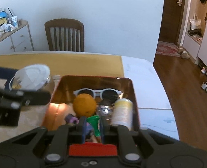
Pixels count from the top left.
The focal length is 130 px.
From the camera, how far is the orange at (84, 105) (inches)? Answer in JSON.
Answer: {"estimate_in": 10.7}
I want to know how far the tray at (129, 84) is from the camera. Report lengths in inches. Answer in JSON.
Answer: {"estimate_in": 12.9}
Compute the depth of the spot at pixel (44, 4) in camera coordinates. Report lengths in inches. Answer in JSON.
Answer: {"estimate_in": 38.7}
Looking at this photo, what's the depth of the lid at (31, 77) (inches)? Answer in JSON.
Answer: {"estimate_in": 6.0}
